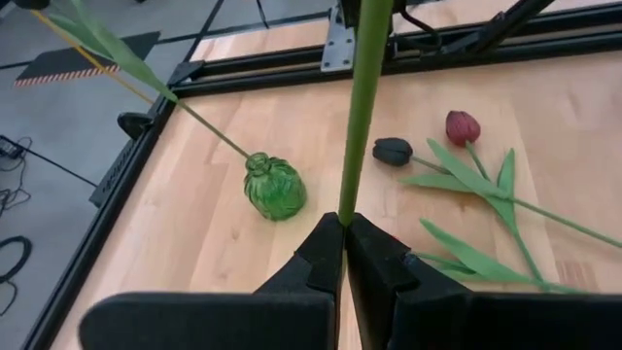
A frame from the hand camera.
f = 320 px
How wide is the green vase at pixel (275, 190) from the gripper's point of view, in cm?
About 6.2 centimetres, judging by the image.

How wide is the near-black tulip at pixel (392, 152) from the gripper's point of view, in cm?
About 4.3 centimetres, judging by the image.

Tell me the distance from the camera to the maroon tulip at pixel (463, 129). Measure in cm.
Estimated at 36.1 centimetres.

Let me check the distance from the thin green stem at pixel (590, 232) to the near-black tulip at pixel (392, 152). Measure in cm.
That's roughly 20.0 centimetres.

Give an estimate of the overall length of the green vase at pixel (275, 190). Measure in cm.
It comes to about 8.8 centimetres.

